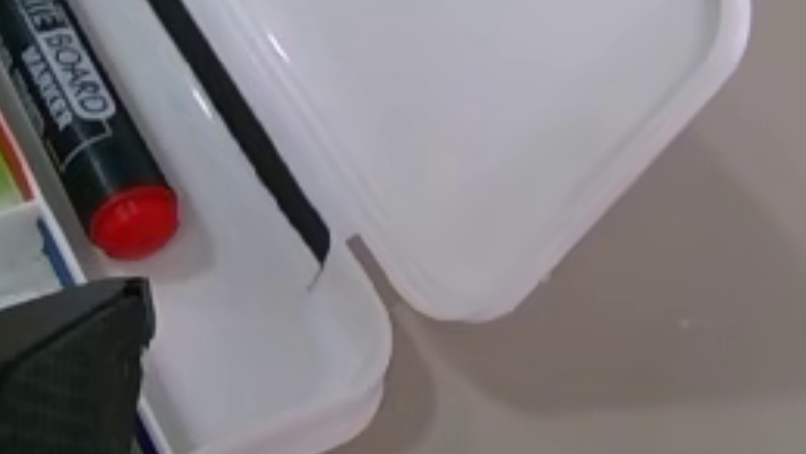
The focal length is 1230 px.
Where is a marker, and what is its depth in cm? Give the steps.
Pixel: (126, 203)
Edge pixels: (6, 64), (80, 25)
Size in pixels = √((80 - 6)² + (64 - 25)²) = 84 px
Real size ≈ 1.7 cm
Depth = focal length · real size / size in pixels = 1230 · 1.7 / 84 = 24.9 cm
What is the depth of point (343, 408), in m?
0.228
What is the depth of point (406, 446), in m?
0.237
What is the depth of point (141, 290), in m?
0.103
